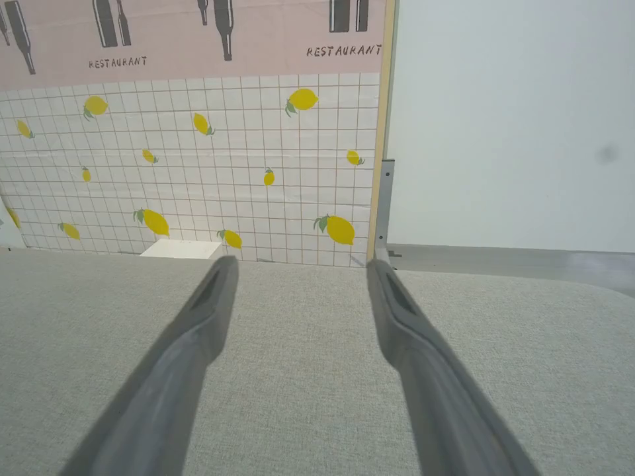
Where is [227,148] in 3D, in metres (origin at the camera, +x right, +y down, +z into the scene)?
(-0.250, -0.250, 0.889)

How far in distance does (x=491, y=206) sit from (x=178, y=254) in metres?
0.958

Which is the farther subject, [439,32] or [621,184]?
[621,184]

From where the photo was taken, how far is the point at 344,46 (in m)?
0.761

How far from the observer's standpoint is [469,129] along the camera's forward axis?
3.088ft

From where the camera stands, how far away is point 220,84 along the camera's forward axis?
2.688ft

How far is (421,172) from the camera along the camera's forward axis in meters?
1.007

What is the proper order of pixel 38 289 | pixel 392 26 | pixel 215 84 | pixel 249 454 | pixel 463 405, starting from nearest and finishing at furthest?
1. pixel 463 405
2. pixel 249 454
3. pixel 38 289
4. pixel 392 26
5. pixel 215 84

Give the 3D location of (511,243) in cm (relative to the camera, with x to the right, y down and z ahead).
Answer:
(61.2, 1.8, 107.9)

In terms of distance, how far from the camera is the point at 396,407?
256 mm

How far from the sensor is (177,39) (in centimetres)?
77.9

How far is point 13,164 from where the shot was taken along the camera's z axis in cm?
97.3

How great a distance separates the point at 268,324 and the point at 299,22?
72.0 cm

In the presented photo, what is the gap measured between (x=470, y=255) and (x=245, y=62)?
89.8cm

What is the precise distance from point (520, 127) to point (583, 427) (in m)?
0.887

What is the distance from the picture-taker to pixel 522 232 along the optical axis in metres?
1.059

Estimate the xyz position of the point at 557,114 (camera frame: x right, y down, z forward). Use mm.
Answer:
(639, -331, 905)

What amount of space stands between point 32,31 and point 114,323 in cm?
97.0

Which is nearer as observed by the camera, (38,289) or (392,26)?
(38,289)

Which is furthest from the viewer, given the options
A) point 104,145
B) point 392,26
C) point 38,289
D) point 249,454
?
point 104,145

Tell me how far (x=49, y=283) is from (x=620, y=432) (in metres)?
0.611

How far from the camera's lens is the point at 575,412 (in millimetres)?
258

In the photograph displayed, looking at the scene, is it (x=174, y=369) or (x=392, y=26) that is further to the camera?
(x=392, y=26)
